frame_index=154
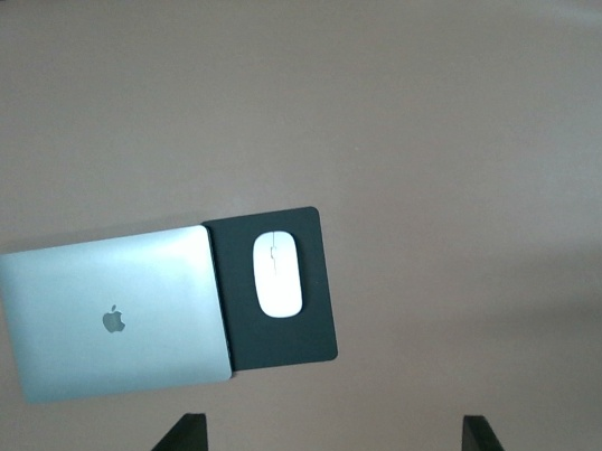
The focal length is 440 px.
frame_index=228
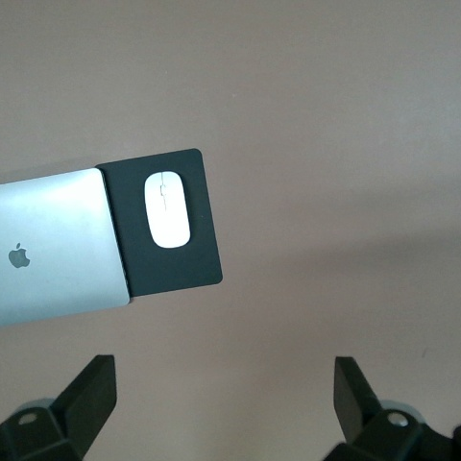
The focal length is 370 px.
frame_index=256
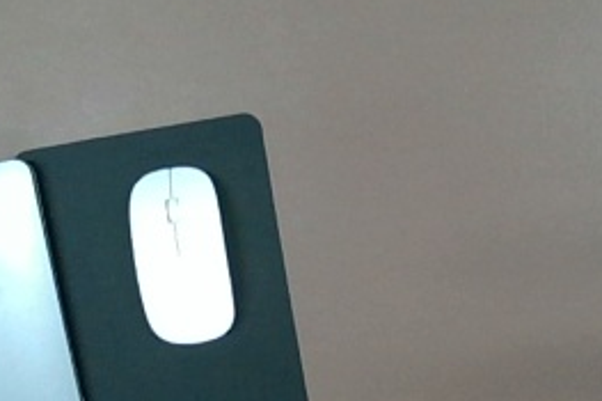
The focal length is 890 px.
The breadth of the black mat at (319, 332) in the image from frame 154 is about 5.8 in.
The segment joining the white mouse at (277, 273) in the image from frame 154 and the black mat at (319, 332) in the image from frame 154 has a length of 3.8 in.
